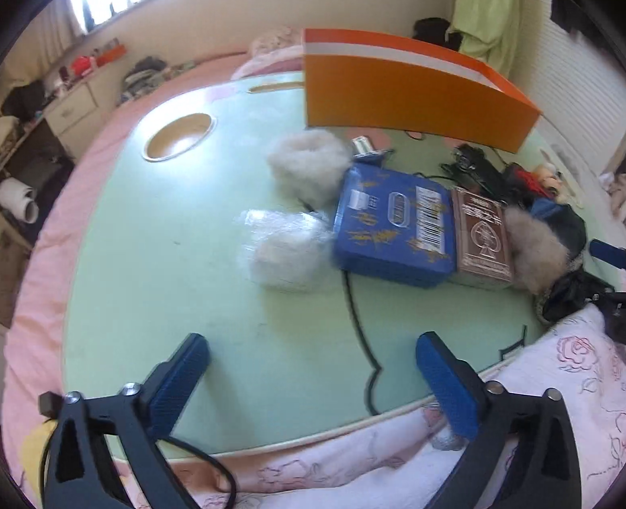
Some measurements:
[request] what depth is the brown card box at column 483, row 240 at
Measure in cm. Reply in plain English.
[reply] From the lens, the brown card box at column 483, row 240 is about 11.2 cm away.
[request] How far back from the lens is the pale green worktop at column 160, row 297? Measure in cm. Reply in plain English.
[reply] The camera is separated from the pale green worktop at column 160, row 297 by 11.3 cm.
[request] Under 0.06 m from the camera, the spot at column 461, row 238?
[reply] no
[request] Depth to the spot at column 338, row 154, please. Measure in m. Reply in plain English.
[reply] The depth of the spot at column 338, row 154 is 0.137 m.
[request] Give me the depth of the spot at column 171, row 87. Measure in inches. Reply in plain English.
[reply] Along the camera's viewing axis, the spot at column 171, row 87 is 31.5 in out.
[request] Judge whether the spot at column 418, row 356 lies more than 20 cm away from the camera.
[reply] no
